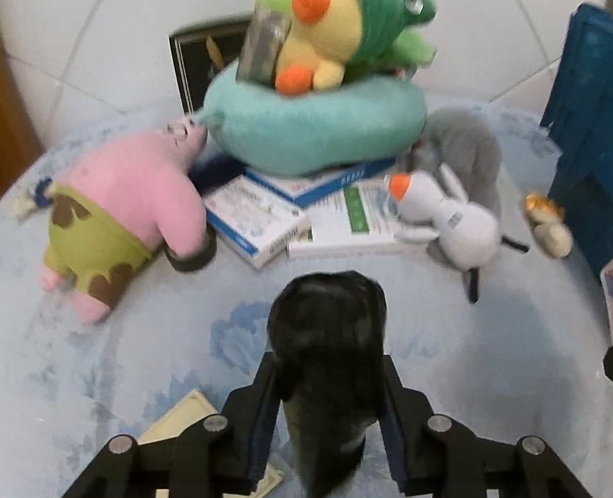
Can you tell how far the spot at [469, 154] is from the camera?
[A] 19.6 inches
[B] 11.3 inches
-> [B] 11.3 inches
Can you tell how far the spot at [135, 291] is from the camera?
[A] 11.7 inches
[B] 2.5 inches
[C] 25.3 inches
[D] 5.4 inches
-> [A] 11.7 inches
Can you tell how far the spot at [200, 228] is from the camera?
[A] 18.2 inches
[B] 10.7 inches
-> [B] 10.7 inches
